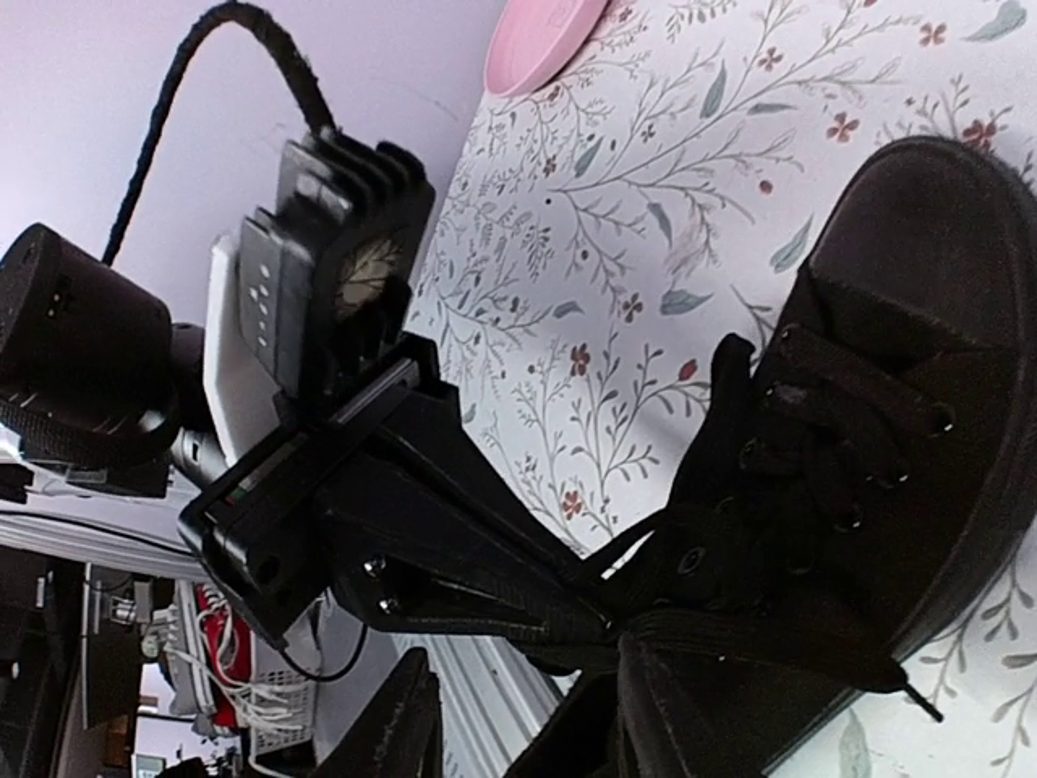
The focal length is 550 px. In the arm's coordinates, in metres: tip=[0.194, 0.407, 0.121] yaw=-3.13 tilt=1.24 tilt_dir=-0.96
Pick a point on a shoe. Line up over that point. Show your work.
Shoe: pixel (854, 485)
Spot straight below the gripper: (697, 651)
Gap right in the image ≈ 0.034 m
Gap up in the image ≈ 0.034 m
Image right, in the arm's axes = (cos(yaw), sin(yaw)) = (cos(-3.13), sin(-3.13)) = (-1.000, -0.012)
Image up, in the arm's axes = (-sin(yaw), cos(yaw)) = (0.012, -1.000)
Move = gap right × image right + gap up × image up = 0.034 × (-1.000, -0.012) + 0.034 × (0.012, -1.000) = (-0.034, -0.034) m
Goal = tip + move = (0.194, 0.407) + (-0.034, -0.034) = (0.160, 0.373) m
Length of the move = √((-0.034)² + (-0.034)²) = 0.048 m
Lined up before the move (within 0.02 m)? 0.048 ≥ 0.02, so no
